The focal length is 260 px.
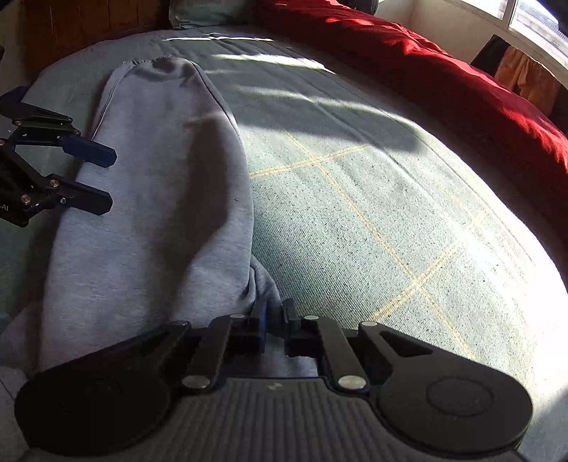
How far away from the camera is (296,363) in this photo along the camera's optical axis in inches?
5.09

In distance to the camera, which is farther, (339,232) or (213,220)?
(339,232)

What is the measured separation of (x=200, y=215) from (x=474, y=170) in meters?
0.412

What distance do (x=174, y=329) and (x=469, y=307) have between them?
23.0cm

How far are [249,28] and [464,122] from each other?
82.7 cm

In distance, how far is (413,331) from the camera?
6.60 inches

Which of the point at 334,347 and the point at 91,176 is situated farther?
the point at 91,176

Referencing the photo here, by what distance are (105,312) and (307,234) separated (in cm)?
15.7

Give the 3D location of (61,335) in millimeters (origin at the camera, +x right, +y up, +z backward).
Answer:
(-124, -53, -109)

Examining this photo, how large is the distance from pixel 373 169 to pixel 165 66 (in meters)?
0.419

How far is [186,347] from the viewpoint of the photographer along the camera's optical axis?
8.1 centimetres

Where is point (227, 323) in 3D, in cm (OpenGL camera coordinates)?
(-1.8, -2.9, -9.5)

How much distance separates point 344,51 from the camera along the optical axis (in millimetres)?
548

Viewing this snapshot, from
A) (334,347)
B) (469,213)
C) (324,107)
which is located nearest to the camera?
(334,347)

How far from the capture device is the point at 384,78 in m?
0.484

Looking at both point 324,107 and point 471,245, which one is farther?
point 324,107

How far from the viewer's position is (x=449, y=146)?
0.354m

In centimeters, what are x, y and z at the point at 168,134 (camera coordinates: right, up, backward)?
(-12.1, 12.4, -26.3)

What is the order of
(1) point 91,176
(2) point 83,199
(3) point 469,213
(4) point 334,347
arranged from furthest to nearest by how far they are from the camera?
(3) point 469,213 > (1) point 91,176 > (2) point 83,199 > (4) point 334,347

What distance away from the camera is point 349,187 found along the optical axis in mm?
252

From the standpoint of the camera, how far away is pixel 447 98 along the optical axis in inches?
15.38

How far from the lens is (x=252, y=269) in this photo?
0.509 ft

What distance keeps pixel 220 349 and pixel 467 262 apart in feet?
0.816
